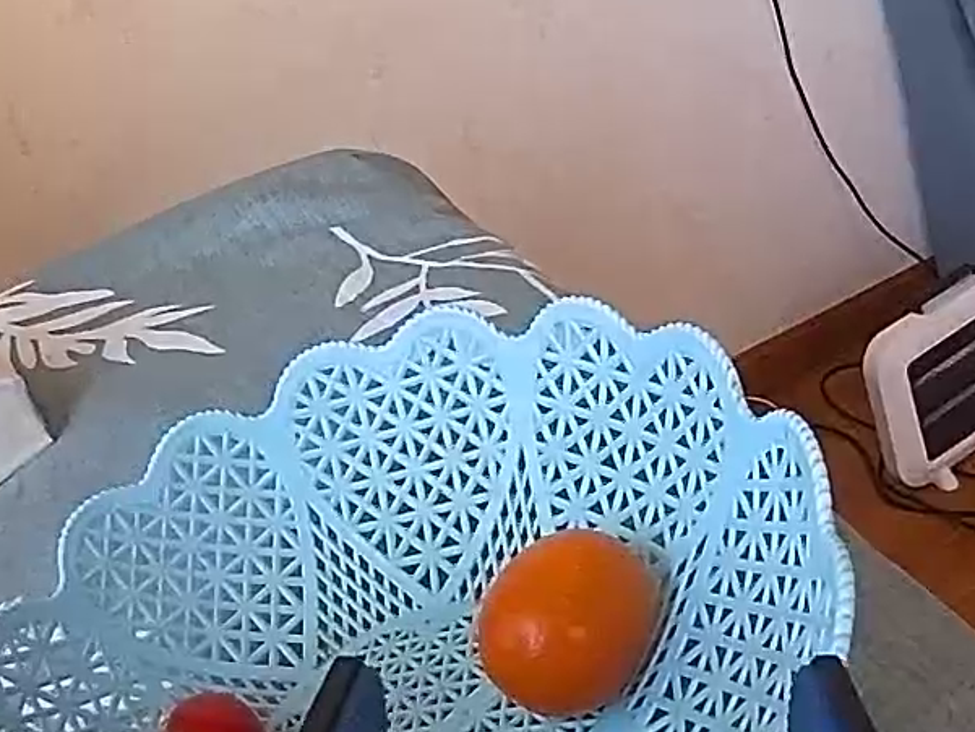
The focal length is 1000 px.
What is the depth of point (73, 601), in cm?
24.8
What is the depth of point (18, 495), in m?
0.398
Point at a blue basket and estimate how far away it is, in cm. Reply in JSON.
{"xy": [341, 521], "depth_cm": 27.7}
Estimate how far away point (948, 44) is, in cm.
133.5
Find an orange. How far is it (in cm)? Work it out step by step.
Position in the image: (566, 625)
Endpoints: (524, 707), (610, 536)
Size in pixels = √((610 - 524)² + (707 - 536)²) = 191 px
Physical size ≈ 4.1 cm
Distance = focal length × physical size / size in pixels = 1000 × 4.1 / 191 = 21.5 cm
